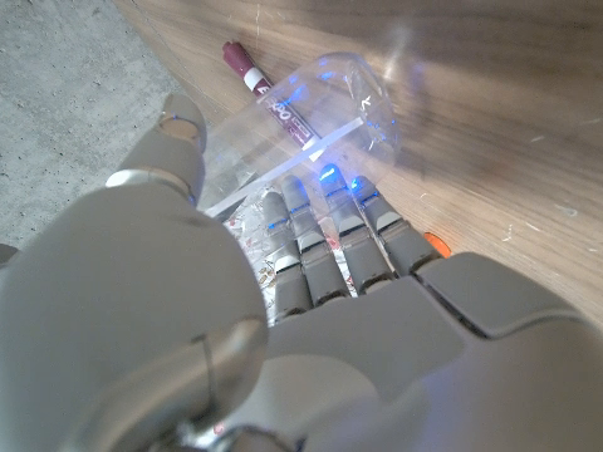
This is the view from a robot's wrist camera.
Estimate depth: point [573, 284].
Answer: approx. 13.8 cm
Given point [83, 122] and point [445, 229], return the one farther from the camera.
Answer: point [83, 122]
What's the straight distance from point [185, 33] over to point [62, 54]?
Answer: approx. 44.4 cm
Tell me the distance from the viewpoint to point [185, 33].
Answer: approx. 37.3 cm
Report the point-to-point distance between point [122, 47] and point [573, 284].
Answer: approx. 86.6 cm
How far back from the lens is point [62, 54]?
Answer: approx. 63.4 cm
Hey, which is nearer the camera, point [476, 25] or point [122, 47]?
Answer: point [476, 25]
